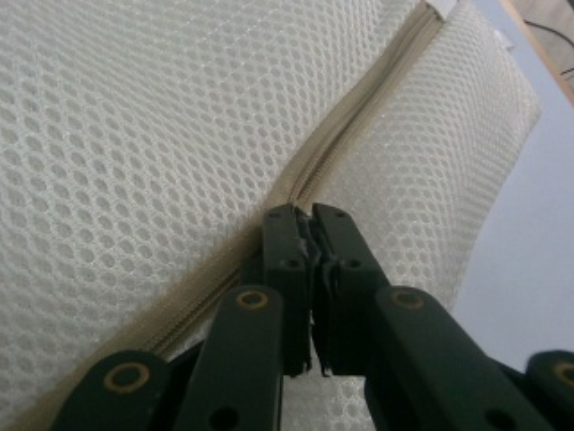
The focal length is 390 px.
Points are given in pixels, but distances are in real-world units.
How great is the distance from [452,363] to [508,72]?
17.2 centimetres

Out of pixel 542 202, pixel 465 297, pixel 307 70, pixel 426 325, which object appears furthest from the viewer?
pixel 542 202

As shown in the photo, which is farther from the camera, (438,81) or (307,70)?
(438,81)

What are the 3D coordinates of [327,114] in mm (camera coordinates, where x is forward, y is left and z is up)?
(115, -12, 30)

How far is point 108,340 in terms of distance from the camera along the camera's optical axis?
75 mm

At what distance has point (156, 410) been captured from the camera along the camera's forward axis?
4.9cm

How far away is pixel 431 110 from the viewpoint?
14.6 cm

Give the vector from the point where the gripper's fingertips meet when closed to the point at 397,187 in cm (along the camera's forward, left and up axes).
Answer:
(0.8, -3.0, 1.5)

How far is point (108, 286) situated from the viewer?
75mm

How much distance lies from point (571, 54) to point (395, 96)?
174.7cm

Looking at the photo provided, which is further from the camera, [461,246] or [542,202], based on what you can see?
[542,202]

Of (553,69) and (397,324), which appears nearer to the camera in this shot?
(397,324)

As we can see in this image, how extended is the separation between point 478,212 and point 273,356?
0.427 feet

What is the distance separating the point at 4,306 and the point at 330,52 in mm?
109

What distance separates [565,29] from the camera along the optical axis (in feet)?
4.777

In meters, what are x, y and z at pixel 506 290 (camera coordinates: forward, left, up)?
(0.160, -0.088, -0.030)

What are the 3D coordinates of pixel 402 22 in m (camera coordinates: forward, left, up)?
(0.157, -0.046, 0.077)

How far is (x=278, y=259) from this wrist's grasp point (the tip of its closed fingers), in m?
0.038

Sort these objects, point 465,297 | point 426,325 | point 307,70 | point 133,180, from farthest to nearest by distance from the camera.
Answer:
point 465,297 > point 307,70 > point 133,180 > point 426,325

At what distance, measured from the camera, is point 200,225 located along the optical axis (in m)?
0.086

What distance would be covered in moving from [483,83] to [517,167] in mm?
44

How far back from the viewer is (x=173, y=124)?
0.300ft

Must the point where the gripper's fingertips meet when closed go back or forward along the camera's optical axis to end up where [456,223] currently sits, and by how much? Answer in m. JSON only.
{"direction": "forward", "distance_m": 0.034}

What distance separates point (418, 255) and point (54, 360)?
96 millimetres

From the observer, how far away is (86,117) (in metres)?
0.081

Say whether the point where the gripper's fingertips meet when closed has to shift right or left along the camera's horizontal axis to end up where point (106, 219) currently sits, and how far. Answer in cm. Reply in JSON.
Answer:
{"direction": "left", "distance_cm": 4.1}

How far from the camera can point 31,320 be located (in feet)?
0.223
